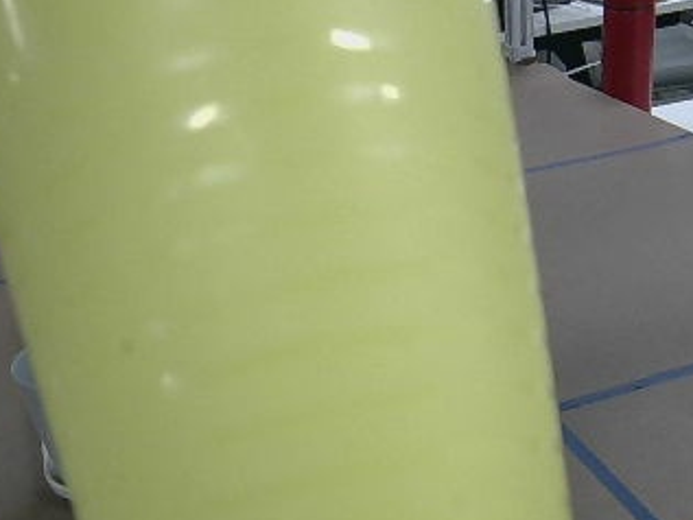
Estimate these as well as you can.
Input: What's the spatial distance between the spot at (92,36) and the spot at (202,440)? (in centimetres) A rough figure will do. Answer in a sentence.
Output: The distance from the spot at (92,36) to the spot at (202,440) is 6 centimetres.
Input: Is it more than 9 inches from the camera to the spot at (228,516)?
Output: Nope
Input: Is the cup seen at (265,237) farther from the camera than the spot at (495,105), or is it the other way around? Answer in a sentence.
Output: Checking the cup seen at (265,237) against the spot at (495,105), the farther from the camera turns out to be the spot at (495,105).
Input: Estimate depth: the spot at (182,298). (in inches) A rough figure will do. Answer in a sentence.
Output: Measured from the camera, the spot at (182,298) is 5 inches away.
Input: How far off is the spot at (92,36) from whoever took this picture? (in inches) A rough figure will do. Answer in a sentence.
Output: The distance from the camera to the spot at (92,36) is 5 inches.
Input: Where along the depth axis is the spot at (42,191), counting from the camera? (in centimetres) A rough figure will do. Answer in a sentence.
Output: Looking through the camera, the spot at (42,191) is about 14 centimetres away.
